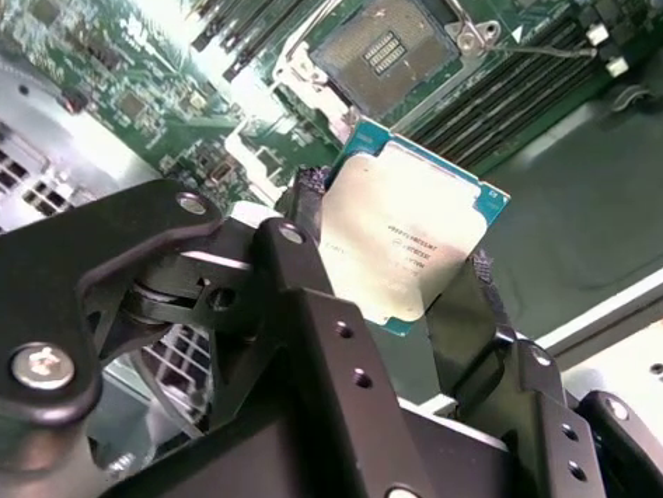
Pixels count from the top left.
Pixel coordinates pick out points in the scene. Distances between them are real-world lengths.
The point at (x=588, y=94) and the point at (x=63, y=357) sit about 0.301 m from each other.
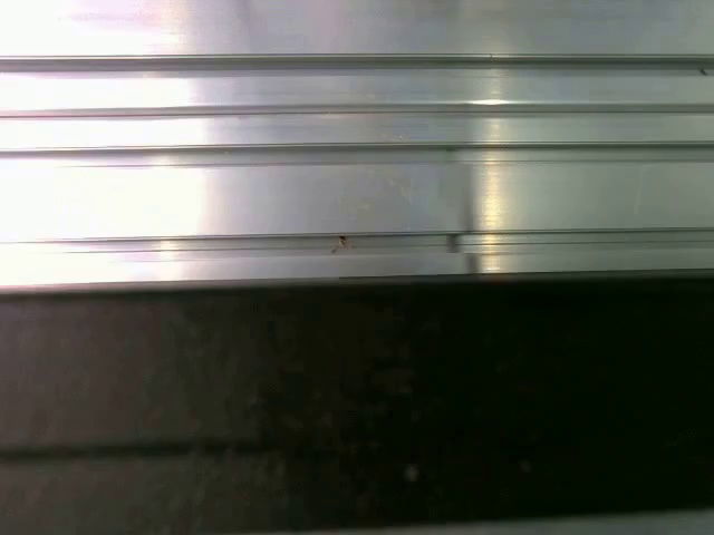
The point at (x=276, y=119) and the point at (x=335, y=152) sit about 0.029 m from each other.
